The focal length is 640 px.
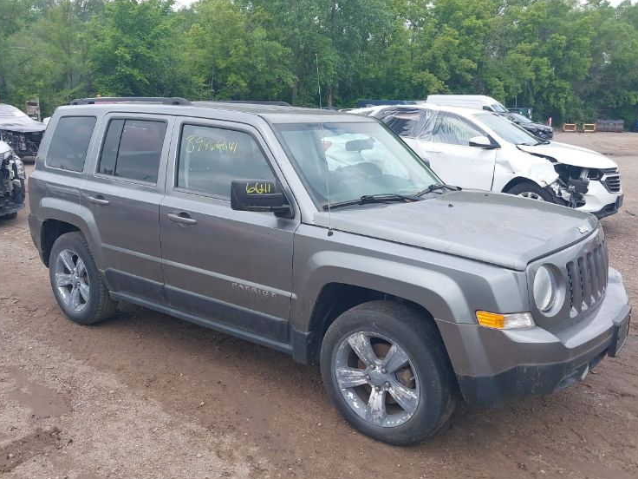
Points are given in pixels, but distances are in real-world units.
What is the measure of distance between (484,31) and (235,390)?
47.6 m

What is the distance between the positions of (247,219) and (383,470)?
5.70ft

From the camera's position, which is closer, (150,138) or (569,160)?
(150,138)

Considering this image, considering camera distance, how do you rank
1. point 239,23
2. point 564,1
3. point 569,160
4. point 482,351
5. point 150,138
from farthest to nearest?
point 564,1
point 239,23
point 569,160
point 150,138
point 482,351

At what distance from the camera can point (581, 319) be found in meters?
3.64

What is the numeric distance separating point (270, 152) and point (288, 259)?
0.72 meters

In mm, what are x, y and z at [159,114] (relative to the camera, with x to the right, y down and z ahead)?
(-1197, -942, 4786)

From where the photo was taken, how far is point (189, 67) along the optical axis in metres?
34.4

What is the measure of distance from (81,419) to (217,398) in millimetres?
864

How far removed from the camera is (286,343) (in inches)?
161

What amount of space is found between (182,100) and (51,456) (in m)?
2.68

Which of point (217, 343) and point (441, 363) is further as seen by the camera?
point (217, 343)

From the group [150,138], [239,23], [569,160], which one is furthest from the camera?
[239,23]

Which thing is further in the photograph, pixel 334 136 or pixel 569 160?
pixel 569 160

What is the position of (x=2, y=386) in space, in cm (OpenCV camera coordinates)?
(-223, 103, 445)

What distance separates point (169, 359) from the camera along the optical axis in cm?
492

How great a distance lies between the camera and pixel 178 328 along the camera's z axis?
5583 millimetres

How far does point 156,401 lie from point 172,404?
13 centimetres

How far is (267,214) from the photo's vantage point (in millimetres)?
4058

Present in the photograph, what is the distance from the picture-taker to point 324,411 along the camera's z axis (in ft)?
13.5

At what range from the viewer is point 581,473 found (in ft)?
11.3

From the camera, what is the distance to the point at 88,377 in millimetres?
4598

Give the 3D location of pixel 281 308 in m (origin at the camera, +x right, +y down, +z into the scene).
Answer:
(-0.24, 0.44, 4.01)
